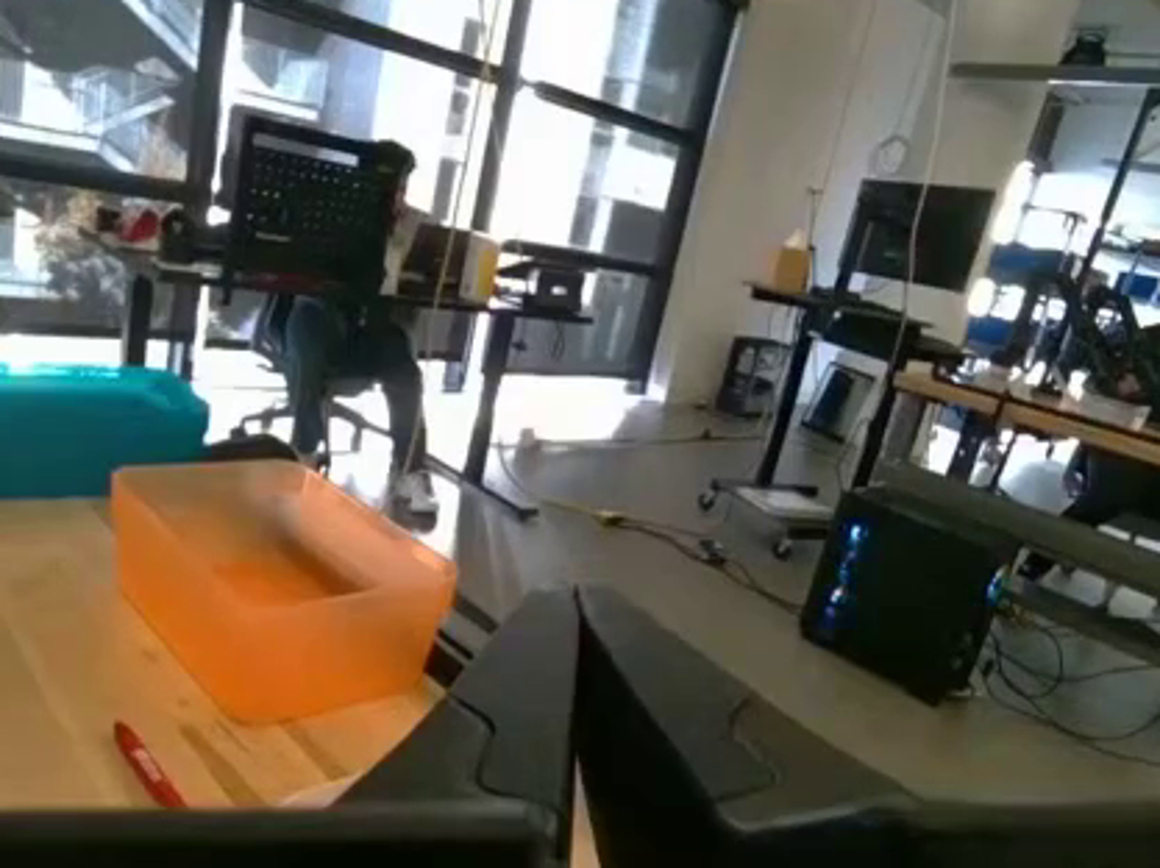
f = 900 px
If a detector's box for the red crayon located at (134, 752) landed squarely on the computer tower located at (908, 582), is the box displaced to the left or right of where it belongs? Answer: right
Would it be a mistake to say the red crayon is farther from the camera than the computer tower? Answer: yes
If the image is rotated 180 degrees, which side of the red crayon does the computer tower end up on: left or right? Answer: left
